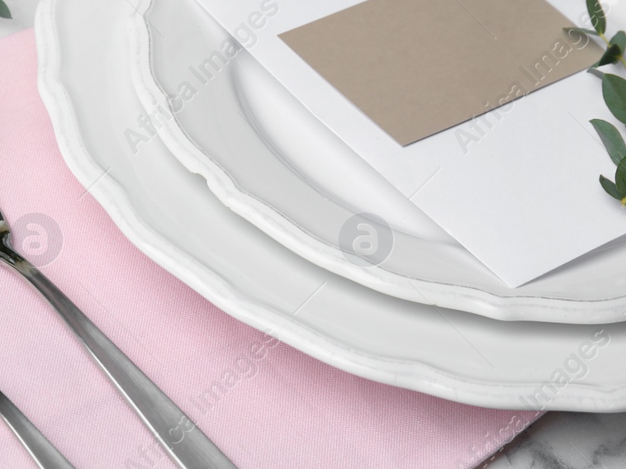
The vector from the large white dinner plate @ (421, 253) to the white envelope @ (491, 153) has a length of 5 centimetres.
